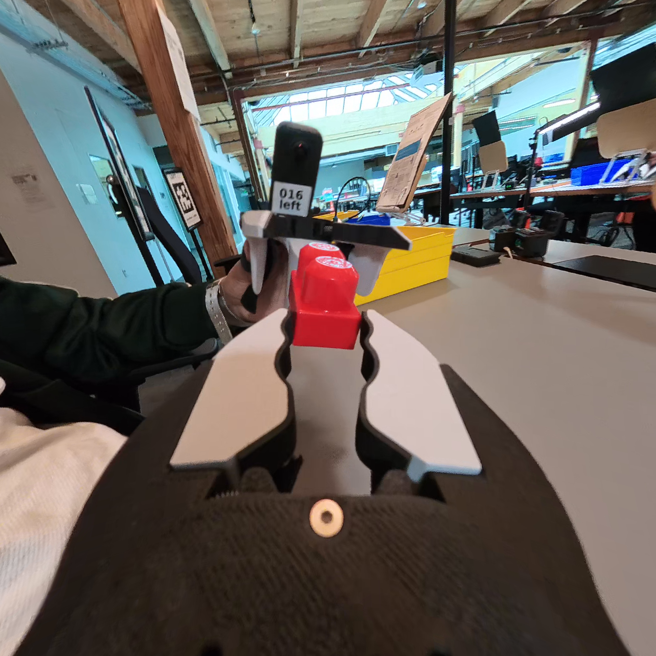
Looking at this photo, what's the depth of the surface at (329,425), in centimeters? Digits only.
27.5

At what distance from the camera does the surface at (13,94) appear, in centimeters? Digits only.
270.6

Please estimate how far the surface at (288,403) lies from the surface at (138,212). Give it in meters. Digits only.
0.903

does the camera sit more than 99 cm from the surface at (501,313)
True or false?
False

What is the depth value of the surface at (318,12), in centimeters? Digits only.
404.0

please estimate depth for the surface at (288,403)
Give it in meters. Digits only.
0.078

